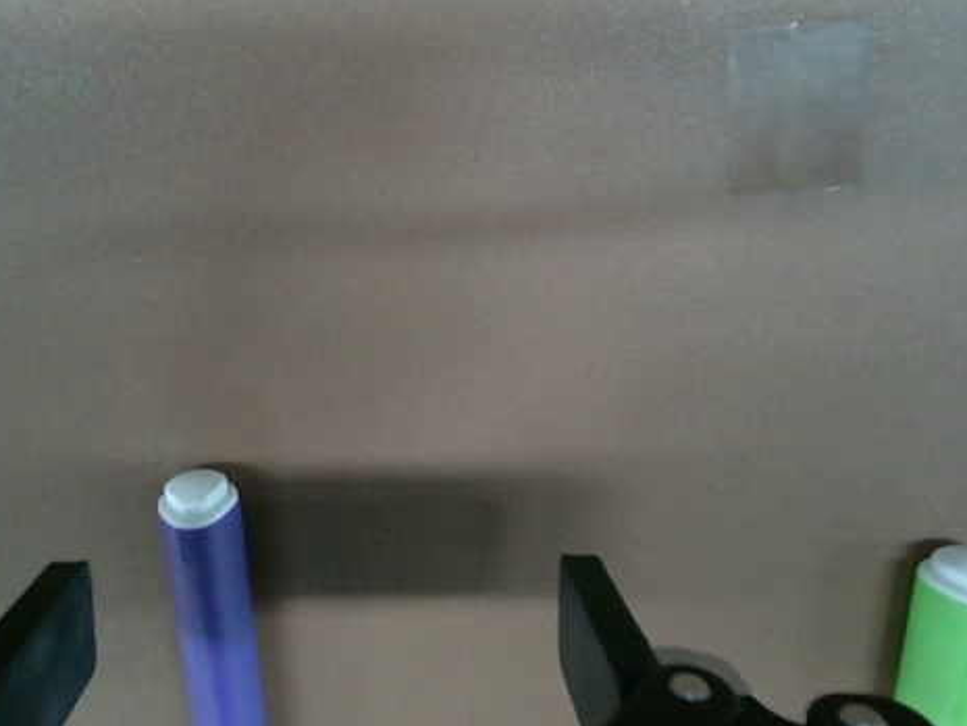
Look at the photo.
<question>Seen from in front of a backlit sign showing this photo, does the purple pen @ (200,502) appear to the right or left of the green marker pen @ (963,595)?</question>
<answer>left</answer>
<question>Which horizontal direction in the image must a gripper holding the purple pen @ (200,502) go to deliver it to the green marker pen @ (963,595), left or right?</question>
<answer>right</answer>
